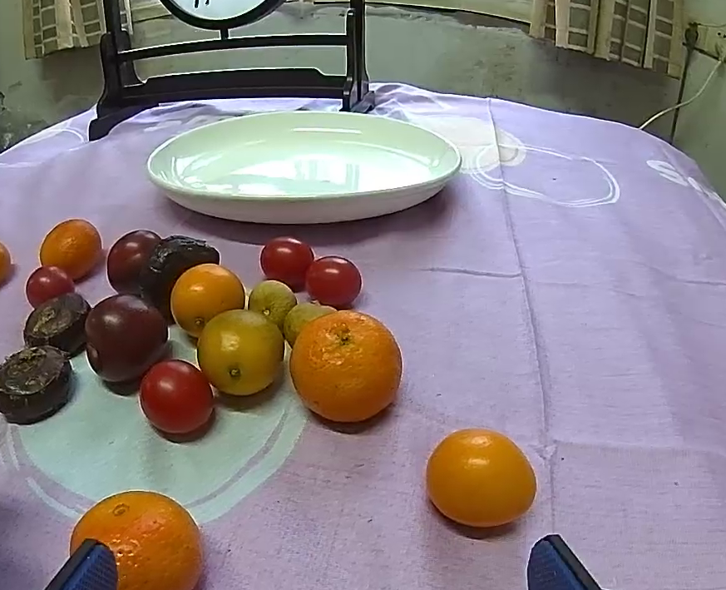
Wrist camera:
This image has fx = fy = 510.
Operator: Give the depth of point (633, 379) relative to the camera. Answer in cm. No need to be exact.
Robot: 23 centimeters
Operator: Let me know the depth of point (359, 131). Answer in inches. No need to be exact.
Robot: 20 inches
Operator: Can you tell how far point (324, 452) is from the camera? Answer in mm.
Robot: 194 millimeters
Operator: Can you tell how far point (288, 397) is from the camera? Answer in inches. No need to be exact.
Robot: 9 inches
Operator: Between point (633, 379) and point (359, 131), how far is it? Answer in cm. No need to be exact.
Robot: 36 centimeters
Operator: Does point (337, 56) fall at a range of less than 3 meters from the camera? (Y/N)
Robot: Y
